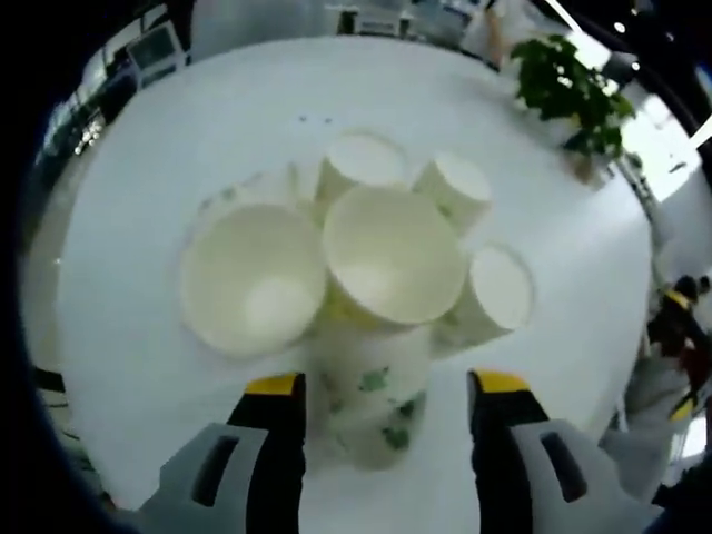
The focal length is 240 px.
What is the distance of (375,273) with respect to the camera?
0.338 feet

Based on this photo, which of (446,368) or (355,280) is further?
(446,368)

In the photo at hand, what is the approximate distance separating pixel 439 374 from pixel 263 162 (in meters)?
0.27

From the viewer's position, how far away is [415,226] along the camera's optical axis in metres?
0.12

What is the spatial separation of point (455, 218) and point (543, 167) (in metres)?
0.38

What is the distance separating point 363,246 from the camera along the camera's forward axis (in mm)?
107

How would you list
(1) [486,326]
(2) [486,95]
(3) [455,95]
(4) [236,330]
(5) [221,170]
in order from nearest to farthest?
(4) [236,330]
(1) [486,326]
(5) [221,170]
(3) [455,95]
(2) [486,95]

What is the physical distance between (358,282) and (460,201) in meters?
0.09

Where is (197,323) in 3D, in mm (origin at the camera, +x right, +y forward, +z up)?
(-79, 78, -21)

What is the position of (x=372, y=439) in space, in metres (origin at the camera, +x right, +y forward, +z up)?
(-0.004, 0.098, -0.084)

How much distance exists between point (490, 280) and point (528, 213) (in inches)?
9.22

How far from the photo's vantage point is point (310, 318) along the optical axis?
0.309ft

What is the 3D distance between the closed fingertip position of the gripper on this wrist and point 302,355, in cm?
6.3

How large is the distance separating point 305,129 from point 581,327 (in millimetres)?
441

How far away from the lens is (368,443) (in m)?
0.10

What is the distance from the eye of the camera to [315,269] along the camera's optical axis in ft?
0.32

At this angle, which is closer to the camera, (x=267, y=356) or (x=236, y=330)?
(x=236, y=330)

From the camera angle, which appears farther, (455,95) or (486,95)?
(486,95)

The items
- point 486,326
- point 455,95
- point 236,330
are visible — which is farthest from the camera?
point 455,95

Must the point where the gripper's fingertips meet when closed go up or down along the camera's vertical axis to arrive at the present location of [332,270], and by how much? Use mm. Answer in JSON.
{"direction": "up", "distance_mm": 52}

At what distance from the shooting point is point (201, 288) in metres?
0.09

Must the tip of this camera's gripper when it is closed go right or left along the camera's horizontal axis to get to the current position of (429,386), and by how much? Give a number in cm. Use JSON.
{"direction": "right", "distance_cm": 4.1}

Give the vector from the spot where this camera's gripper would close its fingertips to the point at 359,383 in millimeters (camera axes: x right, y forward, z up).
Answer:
(-7, -20, -2)

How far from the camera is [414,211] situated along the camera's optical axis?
0.400ft

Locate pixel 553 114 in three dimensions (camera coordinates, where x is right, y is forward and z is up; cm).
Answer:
(39.3, 33.6, 36.3)

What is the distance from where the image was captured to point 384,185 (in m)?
0.12

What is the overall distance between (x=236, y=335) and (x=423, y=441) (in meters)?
0.15
